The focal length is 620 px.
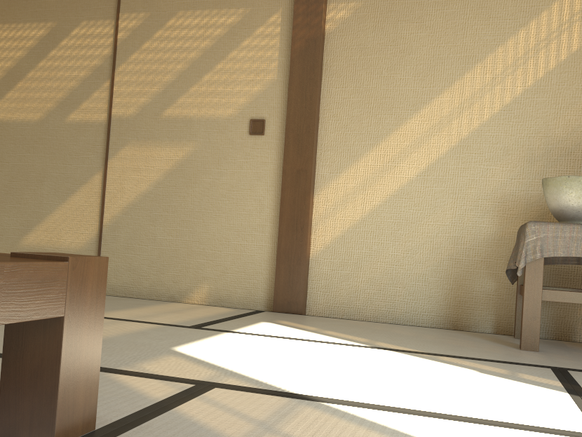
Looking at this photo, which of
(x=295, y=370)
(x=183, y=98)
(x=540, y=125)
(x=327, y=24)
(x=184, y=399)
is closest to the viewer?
(x=184, y=399)

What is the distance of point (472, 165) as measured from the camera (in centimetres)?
356

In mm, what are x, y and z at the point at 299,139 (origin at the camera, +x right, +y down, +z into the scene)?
(53, -481, 3787)

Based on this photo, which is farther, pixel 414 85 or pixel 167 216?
pixel 167 216

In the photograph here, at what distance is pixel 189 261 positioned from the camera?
403 centimetres

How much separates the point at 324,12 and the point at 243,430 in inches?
120

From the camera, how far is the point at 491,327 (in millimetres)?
3476

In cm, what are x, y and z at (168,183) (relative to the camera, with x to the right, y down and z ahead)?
(-81, -23, 411)

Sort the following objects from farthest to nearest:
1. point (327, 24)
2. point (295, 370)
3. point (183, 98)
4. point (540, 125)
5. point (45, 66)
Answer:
point (45, 66) → point (183, 98) → point (327, 24) → point (540, 125) → point (295, 370)

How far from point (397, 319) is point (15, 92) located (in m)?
3.15

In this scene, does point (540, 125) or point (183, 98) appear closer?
point (540, 125)

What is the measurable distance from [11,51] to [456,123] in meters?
3.21

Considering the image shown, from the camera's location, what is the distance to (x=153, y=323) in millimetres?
2873

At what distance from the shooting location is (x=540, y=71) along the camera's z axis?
11.5 ft

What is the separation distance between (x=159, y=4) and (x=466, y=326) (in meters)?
2.87

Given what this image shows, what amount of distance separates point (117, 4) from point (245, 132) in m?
1.32

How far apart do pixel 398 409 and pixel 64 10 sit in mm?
3962

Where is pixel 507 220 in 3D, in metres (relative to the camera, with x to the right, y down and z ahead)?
(1.22, 0.01, 3.49)

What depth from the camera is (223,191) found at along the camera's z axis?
400 centimetres

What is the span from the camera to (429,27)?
3.68 meters

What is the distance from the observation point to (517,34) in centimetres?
354

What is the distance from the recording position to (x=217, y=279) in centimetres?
397

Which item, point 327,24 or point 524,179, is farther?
point 327,24
